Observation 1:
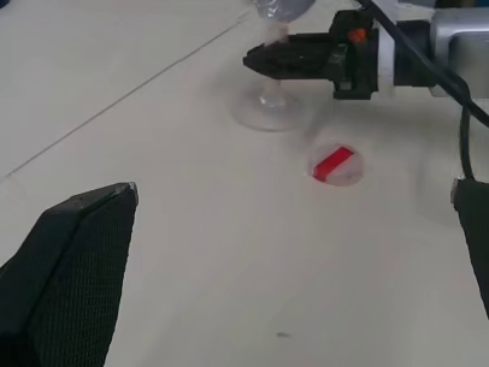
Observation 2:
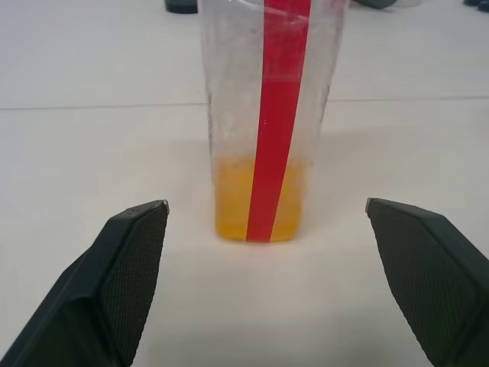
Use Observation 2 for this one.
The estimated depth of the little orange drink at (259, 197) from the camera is 13.4 cm.
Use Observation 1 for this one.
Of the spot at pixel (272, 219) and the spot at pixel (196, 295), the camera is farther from the spot at pixel (272, 219).
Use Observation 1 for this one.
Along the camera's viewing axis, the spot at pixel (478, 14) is 30.9 cm out.
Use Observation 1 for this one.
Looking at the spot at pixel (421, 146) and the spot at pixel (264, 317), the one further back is the spot at pixel (421, 146).
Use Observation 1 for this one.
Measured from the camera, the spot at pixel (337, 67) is 32.9 cm away.
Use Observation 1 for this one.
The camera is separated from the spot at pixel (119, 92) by 42.2 cm.
